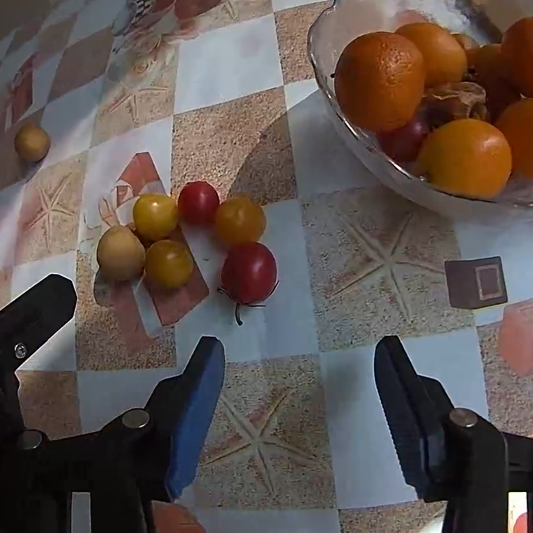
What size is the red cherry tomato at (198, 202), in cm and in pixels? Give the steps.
Real size ≈ 1.9 cm
Edge pixels: (198, 181), (198, 224)
Size in the image = 224 − 181 = 43 px
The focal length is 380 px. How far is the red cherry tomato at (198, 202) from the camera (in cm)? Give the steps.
Depth = focal length × real size / size in the image = 380 × 1.9 / 43 = 16.8 cm
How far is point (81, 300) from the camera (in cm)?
17.5
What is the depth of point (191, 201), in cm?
15.5
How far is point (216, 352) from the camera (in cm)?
11.3
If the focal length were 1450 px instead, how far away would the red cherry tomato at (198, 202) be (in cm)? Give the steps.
Depth = focal length × real size / size in the image = 1450 × 1.9 / 43 = 64.1 cm
